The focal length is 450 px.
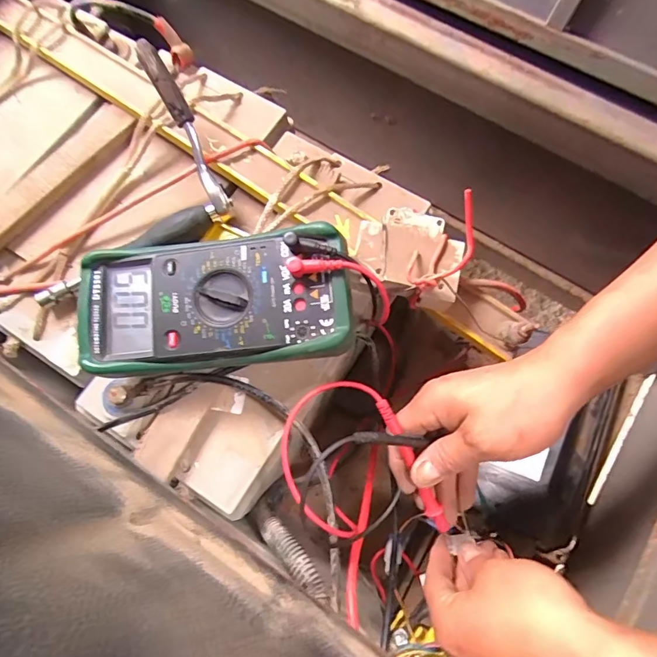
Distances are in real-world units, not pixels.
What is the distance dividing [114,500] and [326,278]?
18.7cm

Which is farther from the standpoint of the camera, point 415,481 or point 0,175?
point 0,175

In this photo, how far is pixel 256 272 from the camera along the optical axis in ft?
1.045

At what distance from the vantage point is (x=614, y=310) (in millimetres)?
279

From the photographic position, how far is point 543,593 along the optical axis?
25.2 cm

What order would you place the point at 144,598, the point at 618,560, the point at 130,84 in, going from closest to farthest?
the point at 144,598 < the point at 618,560 < the point at 130,84

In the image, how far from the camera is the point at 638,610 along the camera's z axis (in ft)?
0.930

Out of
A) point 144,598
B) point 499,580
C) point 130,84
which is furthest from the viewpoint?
point 130,84

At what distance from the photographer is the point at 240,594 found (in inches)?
6.81

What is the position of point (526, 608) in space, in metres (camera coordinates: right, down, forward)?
(0.111, 0.157, 0.251)

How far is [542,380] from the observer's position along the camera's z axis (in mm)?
284

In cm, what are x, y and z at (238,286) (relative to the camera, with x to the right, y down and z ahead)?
(-6.4, -3.0, 32.0)

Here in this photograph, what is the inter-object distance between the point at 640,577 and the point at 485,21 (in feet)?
1.406

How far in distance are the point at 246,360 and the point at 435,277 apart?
0.479 ft

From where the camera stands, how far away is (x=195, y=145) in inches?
15.41

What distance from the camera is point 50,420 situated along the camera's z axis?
219mm

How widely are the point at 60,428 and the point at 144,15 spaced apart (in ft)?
1.383

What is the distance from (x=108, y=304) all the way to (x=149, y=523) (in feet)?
0.670

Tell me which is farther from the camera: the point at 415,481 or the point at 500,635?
the point at 415,481

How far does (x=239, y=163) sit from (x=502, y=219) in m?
0.381

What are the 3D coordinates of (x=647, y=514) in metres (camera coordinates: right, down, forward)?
(0.282, 0.165, 0.396)

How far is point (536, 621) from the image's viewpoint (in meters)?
0.245

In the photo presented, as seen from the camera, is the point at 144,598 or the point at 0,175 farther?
the point at 0,175
